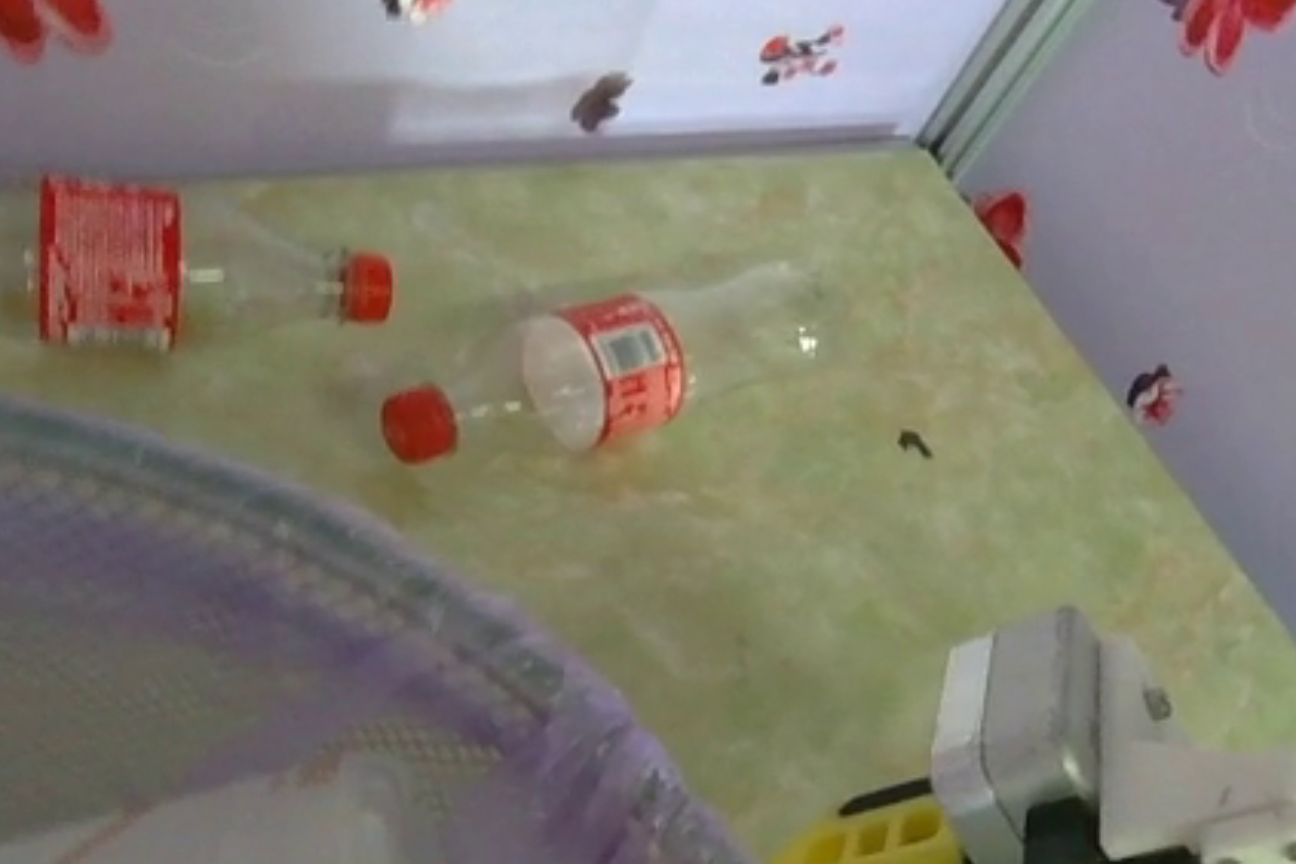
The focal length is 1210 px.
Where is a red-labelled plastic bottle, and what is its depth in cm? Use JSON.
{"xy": [84, 261], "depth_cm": 43.1}
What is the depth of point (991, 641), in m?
0.206
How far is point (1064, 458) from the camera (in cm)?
72.7
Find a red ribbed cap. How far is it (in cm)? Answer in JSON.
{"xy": [363, 277], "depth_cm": 50.2}
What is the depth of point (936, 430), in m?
0.685
